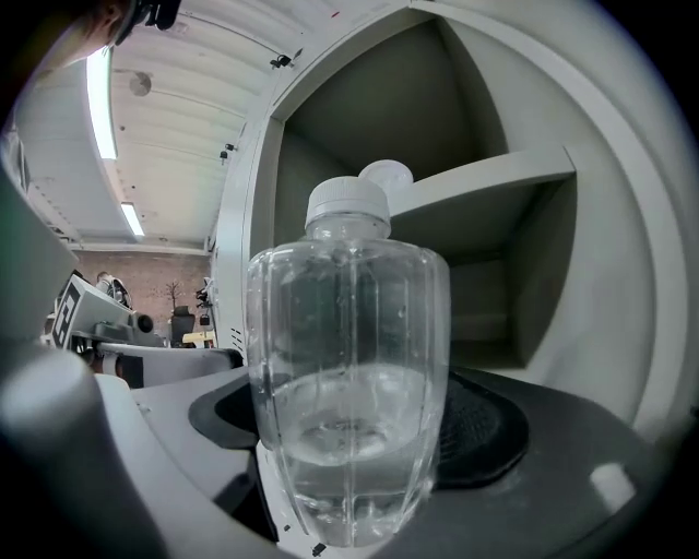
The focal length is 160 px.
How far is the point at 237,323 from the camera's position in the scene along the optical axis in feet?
0.58

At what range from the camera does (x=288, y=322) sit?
6.2 cm

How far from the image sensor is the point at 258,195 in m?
0.16

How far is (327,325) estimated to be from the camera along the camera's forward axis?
62 mm

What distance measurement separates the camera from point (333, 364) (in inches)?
2.44

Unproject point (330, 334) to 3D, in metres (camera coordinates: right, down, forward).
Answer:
(-0.008, 0.021, 0.062)

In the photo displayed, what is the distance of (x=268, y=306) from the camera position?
0.07 metres

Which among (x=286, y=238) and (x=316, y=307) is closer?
(x=316, y=307)

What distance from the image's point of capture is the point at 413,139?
25.3 cm

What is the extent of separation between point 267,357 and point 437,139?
0.42 m

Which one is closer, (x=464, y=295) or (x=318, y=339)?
(x=318, y=339)

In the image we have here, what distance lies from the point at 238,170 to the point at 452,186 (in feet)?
1.13

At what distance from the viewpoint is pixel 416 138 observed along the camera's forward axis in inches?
9.82

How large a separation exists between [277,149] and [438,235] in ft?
0.76

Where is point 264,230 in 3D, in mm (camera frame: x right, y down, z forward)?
(-93, -55, 163)

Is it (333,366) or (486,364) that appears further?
(486,364)

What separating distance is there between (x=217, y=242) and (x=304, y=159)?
27.5 cm
